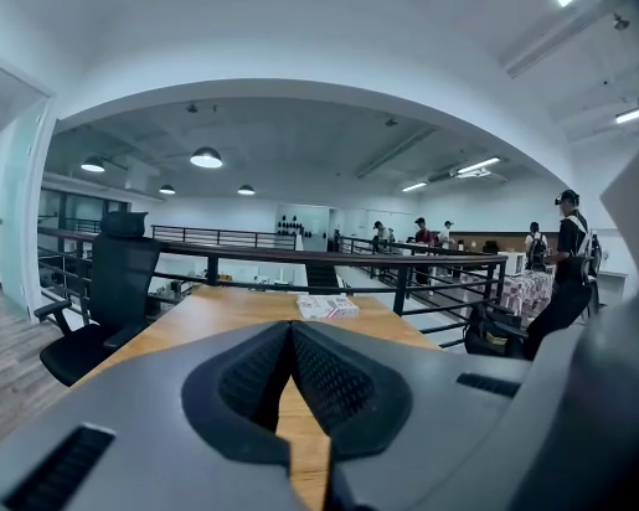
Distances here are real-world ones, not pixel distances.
If I drew a straight line from the spot at pixel x=382, y=310 to the spot at pixel x=446, y=108, how long would it be? approx. 6.7 feet
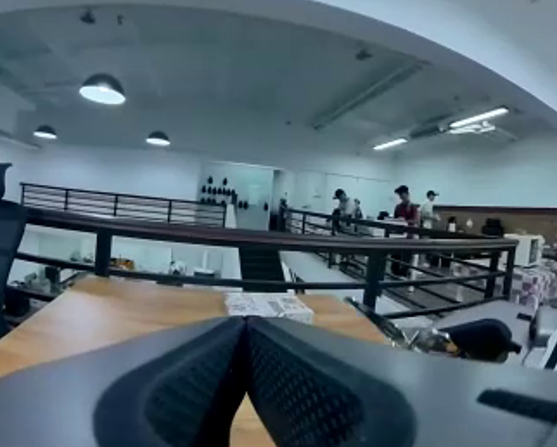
If I drew a straight line from the spot at pixel x=23, y=217 to the spot at pixel x=438, y=54, how long would it be? approx. 9.2 feet
